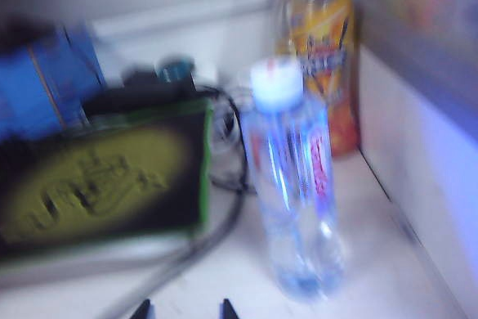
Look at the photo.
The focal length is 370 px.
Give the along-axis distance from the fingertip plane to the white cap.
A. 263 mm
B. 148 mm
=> B
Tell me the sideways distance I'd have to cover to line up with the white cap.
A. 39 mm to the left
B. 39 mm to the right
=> B
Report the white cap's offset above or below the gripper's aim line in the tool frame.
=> 4 mm up
